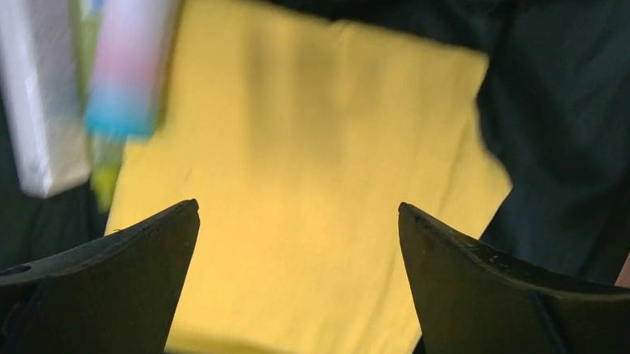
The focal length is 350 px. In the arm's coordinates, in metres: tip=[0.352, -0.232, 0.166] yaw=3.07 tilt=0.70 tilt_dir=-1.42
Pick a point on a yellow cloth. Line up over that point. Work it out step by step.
Yellow cloth: pixel (320, 130)
Going straight down, the gripper lands at: (328, 164)
Error right in the picture ≈ -0.007 m
Error up in the picture ≈ 0.023 m
Picture right, in the arm's axes = (cos(yaw), sin(yaw)) = (cos(3.07), sin(3.07)) = (-0.997, 0.072)
Picture up, in the arm's axes = (-sin(yaw), cos(yaw)) = (-0.072, -0.997)
Move = error right * picture right + error up * picture up = -0.007 * (-0.997, 0.072) + 0.023 * (-0.072, -0.997) = (0.005, -0.023) m
New position = tip + move = (0.352, -0.232) + (0.005, -0.023) = (0.357, -0.255) m
Length of the move = sqrt(0.005^2 + (-0.023)^2) = 0.024 m
Already lined up (within 0.02 m)? 0.024 >= 0.02, so no
